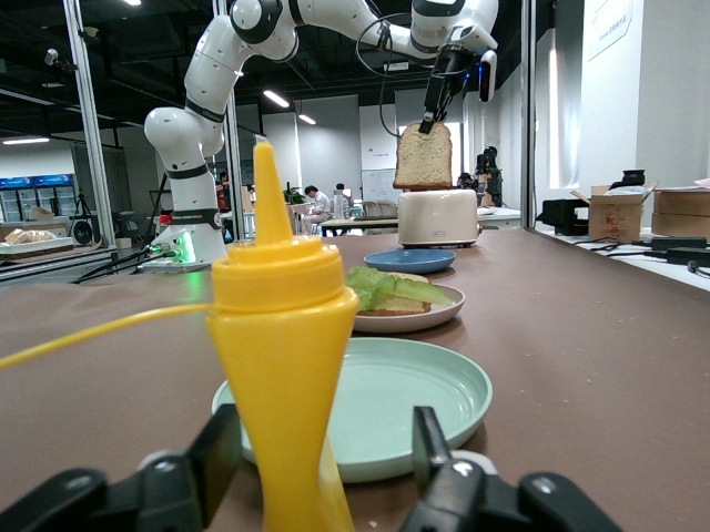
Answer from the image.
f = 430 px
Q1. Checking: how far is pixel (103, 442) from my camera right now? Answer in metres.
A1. It's roughly 0.299 metres from the lens.

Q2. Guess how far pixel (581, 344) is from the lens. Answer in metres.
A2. Roughly 0.442 metres from the viewpoint.

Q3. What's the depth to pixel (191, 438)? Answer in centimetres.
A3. Pixel (191, 438) sits about 30.0 centimetres away.

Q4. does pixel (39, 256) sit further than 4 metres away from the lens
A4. No.

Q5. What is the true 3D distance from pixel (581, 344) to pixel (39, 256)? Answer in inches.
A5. Estimated: 75.8 inches.

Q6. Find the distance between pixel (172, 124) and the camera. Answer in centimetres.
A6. Looks like 100.2 centimetres.

